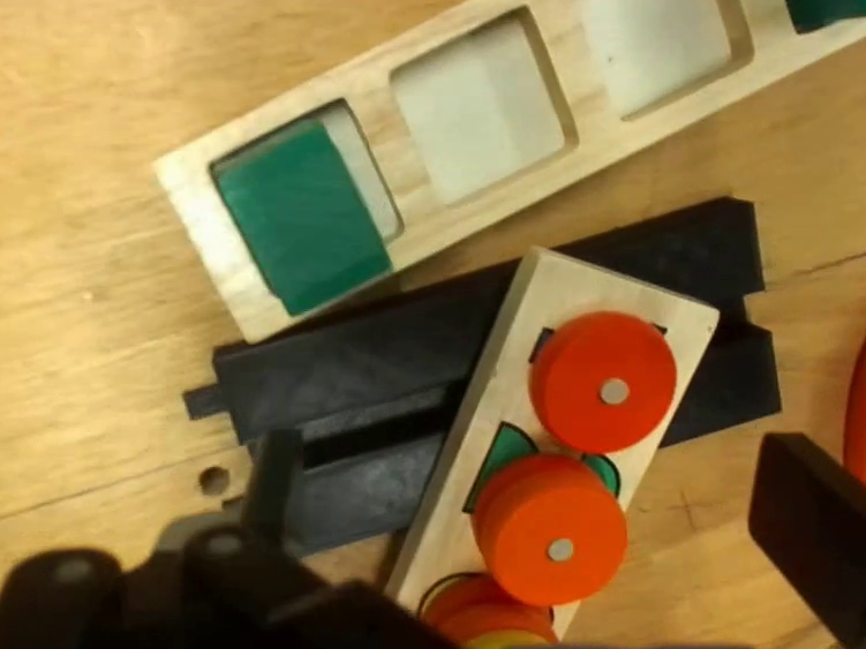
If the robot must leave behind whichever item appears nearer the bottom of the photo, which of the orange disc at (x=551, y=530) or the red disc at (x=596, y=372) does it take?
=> The red disc.
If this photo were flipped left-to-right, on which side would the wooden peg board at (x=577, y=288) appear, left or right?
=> Left.
